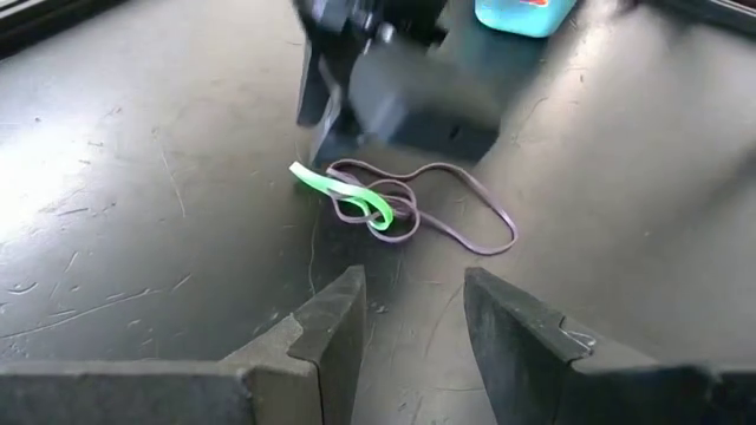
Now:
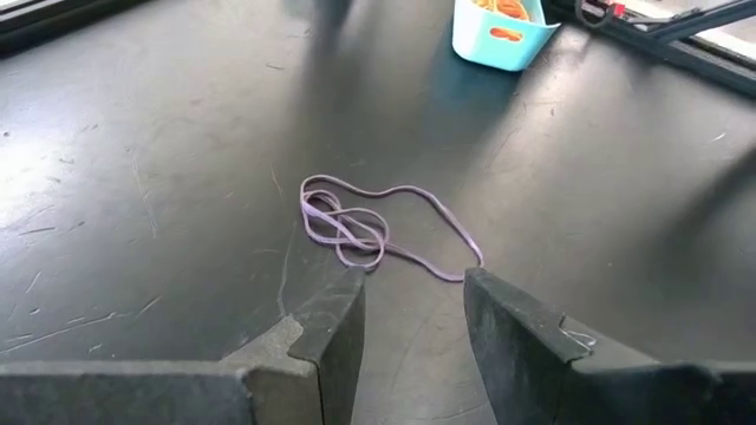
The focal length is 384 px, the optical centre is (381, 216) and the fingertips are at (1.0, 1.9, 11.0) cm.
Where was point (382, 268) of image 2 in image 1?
[415, 241]
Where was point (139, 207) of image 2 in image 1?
[167, 187]
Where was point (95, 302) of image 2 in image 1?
[130, 279]
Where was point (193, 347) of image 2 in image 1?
[224, 323]
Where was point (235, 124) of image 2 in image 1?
[257, 102]
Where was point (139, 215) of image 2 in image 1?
[168, 195]
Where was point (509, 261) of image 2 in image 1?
[543, 235]
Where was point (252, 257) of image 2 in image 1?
[280, 234]
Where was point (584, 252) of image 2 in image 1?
[617, 226]
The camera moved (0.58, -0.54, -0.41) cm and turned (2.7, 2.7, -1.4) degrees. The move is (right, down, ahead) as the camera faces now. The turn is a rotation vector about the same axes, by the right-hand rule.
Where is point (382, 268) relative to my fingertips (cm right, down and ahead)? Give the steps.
Match in image 1: (415, 241)
Lens distortion: small, but the parallax is too slight for a reliable depth
Depth by eye ≈ 24.8 cm
Right of the camera = (x - centre x) × depth / focal length = (382 - 381) × 24.8 / 384 = 0.1 cm
Down from the camera = (y - centre y) × depth / focal length = (268 - 216) × 24.8 / 384 = 3.4 cm
From the fingertips = (right, down, depth) - fingertips = (0.1, 3.4, 24.8) - (1.0, 1.9, 11.0) = (-0.9, 1.5, 13.8) cm
Between the fingers? no
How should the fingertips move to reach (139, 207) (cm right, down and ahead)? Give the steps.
Match in image 1: (167, 187)
Lens distortion: small
Corrected for the turn = (167, 187) rotated by (-2.7, -2.7, 1.4) degrees = (144, 199)
Shift in y = 199 - 207 = -8 px, too small to triangulate
Depth by eye ≈ 24.3 cm
Right of the camera = (x - centre x) × depth / focal length = (139 - 381) × 24.3 / 384 = -15.3 cm
Down from the camera = (y - centre y) × depth / focal length = (207 - 216) × 24.3 / 384 = -0.6 cm
From the fingertips = (right, down, depth) - fingertips = (-15.3, -0.6, 24.3) - (1.0, 1.9, 11.0) = (-16.3, -2.5, 13.3) cm
Between the fingers? no
